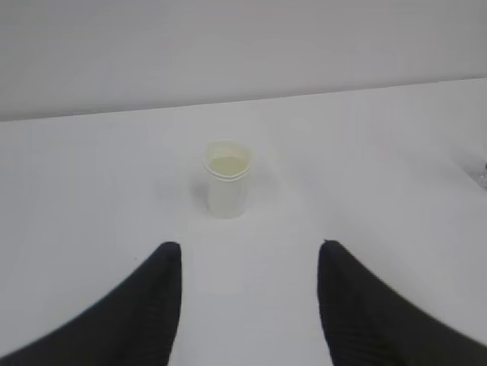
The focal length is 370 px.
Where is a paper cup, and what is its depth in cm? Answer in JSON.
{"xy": [228, 178], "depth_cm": 46.0}
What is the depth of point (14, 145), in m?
0.619
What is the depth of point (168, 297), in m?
0.102
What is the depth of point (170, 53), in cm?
68.8
